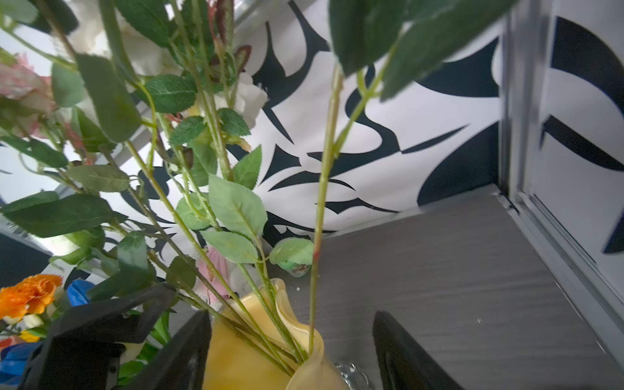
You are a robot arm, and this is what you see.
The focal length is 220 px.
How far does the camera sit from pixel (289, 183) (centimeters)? 46.4 cm.
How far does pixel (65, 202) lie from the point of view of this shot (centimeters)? 19.7 cm.
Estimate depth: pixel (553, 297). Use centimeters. 27.3 cm.
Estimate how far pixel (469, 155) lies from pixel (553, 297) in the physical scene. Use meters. 0.213 m.
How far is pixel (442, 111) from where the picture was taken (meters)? 0.333 m.
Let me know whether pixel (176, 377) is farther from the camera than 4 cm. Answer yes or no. Yes.
